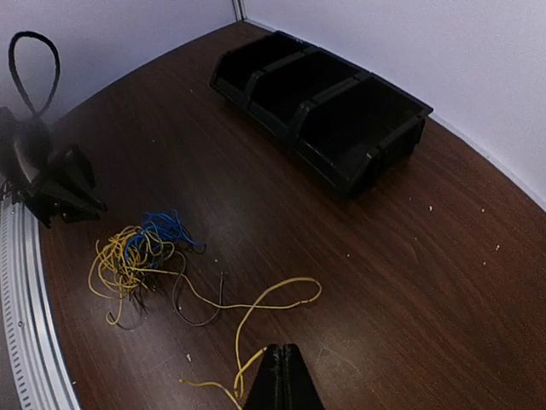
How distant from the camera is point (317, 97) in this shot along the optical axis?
37.9cm

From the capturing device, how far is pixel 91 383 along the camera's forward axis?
0.269m

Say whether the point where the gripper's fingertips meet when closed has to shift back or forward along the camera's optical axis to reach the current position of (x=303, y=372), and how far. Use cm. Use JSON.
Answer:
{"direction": "back", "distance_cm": 2.0}

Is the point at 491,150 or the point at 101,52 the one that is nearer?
the point at 491,150

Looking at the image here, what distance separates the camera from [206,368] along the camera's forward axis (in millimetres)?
279

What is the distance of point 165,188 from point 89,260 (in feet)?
0.549

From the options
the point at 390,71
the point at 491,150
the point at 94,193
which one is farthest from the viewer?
the point at 390,71

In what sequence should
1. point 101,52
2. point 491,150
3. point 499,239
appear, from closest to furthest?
point 499,239
point 491,150
point 101,52

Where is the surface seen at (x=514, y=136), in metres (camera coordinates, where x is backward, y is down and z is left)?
(-0.344, -0.107, -0.378)

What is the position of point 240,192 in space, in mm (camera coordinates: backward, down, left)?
(-406, -15, 52)

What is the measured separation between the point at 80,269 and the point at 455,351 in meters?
0.517

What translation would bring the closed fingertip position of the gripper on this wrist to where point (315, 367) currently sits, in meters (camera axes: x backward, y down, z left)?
(-0.178, 0.118, -0.038)

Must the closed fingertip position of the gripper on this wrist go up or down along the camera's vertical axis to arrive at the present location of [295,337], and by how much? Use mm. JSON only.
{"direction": "down", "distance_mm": 91}

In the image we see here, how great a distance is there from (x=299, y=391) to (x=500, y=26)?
47.0 cm

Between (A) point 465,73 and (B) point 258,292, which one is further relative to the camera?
(A) point 465,73

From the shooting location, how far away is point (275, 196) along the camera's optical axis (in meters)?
0.395

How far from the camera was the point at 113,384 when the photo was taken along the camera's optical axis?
27.0 centimetres

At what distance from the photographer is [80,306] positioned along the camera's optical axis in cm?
33.1

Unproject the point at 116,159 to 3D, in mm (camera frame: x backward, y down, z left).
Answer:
(-485, -83, 303)

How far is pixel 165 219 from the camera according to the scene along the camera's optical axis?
38.8cm

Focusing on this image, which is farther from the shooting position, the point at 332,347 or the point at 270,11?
the point at 270,11

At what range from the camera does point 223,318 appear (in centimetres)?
31.1

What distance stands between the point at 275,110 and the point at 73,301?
0.453 metres

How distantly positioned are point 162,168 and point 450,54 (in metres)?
0.514

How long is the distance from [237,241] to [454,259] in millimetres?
278

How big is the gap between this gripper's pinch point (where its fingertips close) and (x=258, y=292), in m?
0.238

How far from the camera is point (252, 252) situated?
0.353 metres
